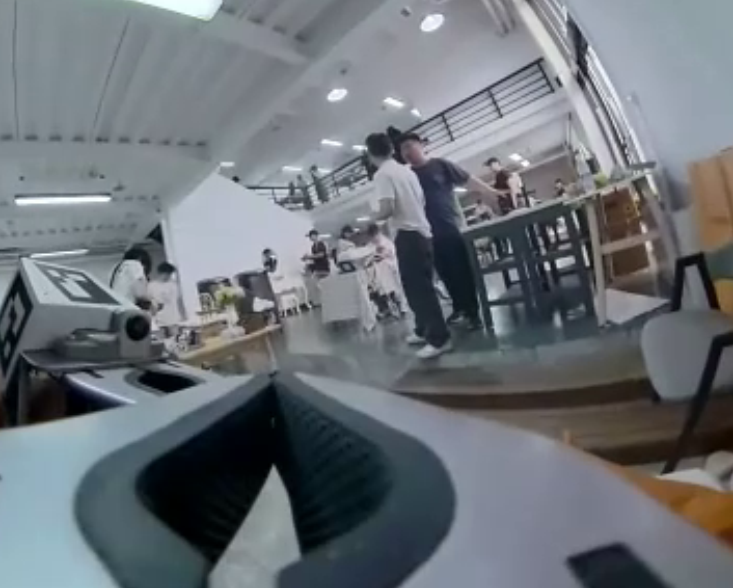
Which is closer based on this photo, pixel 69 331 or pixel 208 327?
pixel 69 331

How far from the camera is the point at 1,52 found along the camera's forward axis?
0.673m

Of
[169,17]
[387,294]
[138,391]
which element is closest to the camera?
[138,391]

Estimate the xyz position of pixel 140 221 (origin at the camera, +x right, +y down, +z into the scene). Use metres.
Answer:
(-3.728, -1.094, 4.190)

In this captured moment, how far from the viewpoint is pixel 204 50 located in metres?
1.657

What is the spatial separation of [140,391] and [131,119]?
3260 millimetres

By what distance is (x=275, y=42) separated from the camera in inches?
69.75

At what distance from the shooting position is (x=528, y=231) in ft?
7.193

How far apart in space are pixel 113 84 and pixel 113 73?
0.135 m

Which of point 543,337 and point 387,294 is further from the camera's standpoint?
point 387,294

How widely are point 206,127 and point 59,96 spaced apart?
1.611 m

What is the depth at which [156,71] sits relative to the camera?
5.379 ft

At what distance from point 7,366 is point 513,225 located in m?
2.478

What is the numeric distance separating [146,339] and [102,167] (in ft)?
13.476

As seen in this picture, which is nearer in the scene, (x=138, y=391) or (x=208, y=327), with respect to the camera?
(x=138, y=391)

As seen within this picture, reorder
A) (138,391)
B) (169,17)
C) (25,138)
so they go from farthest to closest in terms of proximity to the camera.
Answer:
(25,138) → (169,17) → (138,391)

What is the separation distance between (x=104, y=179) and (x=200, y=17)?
3088mm

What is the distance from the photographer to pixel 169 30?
4.296ft

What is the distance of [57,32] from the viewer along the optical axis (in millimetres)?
832

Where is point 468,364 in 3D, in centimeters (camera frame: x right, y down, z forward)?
(65.6, 45.7, 210.8)

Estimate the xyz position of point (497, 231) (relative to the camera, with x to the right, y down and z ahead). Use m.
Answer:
(0.955, -0.415, 2.273)

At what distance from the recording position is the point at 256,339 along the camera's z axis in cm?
215.2

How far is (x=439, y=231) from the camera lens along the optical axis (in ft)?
7.960
